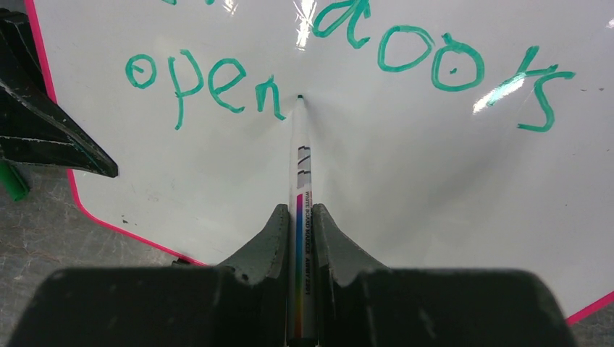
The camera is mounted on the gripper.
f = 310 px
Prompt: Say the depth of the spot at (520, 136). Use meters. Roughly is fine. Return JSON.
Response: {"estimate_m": 0.16}

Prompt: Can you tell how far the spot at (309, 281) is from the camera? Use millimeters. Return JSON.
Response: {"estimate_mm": 105}

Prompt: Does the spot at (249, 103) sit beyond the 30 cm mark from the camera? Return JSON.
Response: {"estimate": false}

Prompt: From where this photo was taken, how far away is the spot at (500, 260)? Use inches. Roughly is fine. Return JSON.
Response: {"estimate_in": 8}

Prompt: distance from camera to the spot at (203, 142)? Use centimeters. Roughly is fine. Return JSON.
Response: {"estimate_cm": 22}

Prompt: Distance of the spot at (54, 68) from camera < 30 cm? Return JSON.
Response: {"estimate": true}

